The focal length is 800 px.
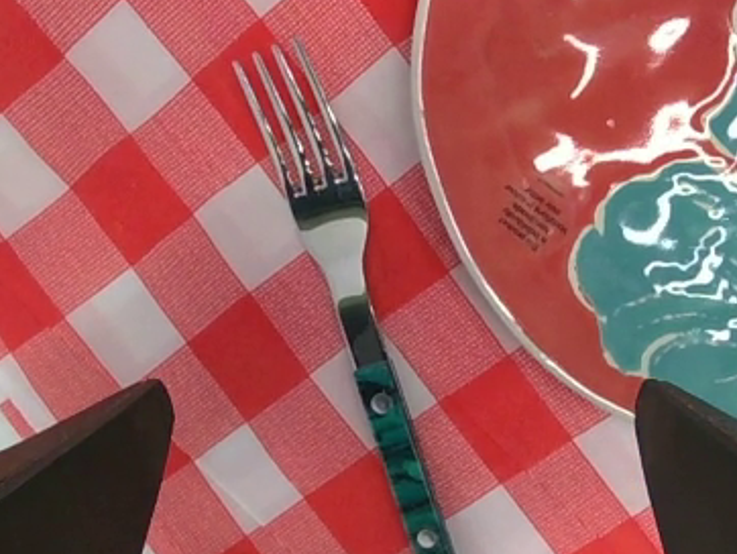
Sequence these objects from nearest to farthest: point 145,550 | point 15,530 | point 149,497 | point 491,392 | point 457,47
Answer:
point 15,530 < point 149,497 < point 457,47 < point 491,392 < point 145,550

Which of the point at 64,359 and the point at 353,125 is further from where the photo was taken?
the point at 64,359

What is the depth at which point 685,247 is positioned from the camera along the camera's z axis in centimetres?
22.5

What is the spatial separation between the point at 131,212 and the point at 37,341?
0.055m

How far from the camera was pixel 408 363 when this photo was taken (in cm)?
25.1

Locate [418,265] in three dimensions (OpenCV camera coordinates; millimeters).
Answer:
(16, -3, 248)

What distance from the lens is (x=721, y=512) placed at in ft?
0.347

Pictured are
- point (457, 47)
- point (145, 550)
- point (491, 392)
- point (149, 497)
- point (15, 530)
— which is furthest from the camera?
point (145, 550)

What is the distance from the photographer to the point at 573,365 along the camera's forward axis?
0.220 metres

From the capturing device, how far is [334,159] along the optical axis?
9.88 inches

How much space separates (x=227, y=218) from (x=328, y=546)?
113 mm

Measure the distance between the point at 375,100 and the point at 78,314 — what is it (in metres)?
0.122

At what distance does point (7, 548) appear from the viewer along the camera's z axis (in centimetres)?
9.2

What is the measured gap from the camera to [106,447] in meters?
0.122

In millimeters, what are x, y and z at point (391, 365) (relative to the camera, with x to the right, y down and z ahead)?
(8, 28, 249)

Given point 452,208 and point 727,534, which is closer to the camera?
point 727,534

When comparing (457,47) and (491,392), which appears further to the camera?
(491,392)

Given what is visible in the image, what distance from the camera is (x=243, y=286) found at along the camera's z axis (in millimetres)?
260

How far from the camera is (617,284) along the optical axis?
0.743 feet

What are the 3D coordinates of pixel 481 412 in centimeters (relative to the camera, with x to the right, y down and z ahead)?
(3.5, 4.2, 24.7)

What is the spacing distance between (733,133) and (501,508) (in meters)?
0.132

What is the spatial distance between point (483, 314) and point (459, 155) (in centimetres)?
5.1

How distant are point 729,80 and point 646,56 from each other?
24mm
